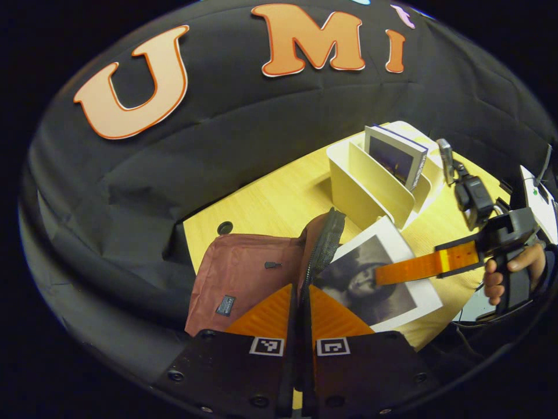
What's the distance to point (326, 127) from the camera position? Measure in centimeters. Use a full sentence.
Seen from the camera, point (326, 127) lies at a depth of 60 cm.
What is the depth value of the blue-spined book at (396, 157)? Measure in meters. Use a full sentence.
From the viewpoint of this photo, the blue-spined book at (396, 157) is 0.34 m away.
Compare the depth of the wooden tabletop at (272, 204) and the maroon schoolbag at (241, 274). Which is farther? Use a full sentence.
In this photo, of the wooden tabletop at (272, 204) and the maroon schoolbag at (241, 274), the more distant one is the wooden tabletop.
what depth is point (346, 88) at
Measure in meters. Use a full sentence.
The distance between the lens and point (346, 88) is 0.47 m.
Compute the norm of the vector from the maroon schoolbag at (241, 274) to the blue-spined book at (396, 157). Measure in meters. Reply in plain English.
Straight-line distance, the maroon schoolbag at (241, 274) to the blue-spined book at (396, 157): 0.44 m.
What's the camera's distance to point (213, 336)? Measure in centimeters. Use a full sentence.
Point (213, 336) lies at roughly 6 cm from the camera.
